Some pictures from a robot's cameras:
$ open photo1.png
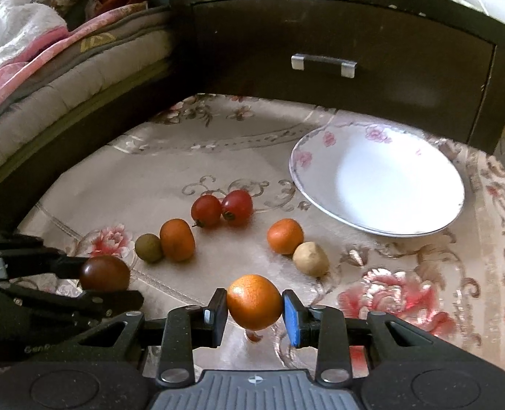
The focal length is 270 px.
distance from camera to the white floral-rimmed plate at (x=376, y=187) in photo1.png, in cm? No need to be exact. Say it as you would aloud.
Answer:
Twenty-five centimetres
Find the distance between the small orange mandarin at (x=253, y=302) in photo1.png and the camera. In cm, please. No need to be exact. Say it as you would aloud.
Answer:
Twelve centimetres
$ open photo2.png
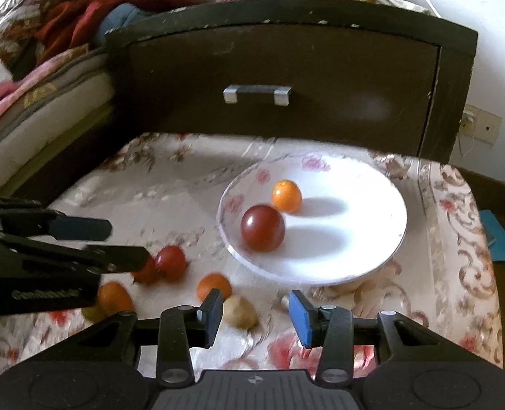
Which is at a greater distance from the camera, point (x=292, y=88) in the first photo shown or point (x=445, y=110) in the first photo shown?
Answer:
Point (x=292, y=88) in the first photo shown
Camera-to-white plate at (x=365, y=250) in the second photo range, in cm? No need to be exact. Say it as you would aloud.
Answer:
Twenty-one centimetres
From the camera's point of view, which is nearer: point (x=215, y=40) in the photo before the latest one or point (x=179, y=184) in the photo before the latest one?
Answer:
Point (x=179, y=184) in the photo before the latest one
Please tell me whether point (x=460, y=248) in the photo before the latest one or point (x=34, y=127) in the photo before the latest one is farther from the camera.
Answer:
Point (x=34, y=127) in the photo before the latest one
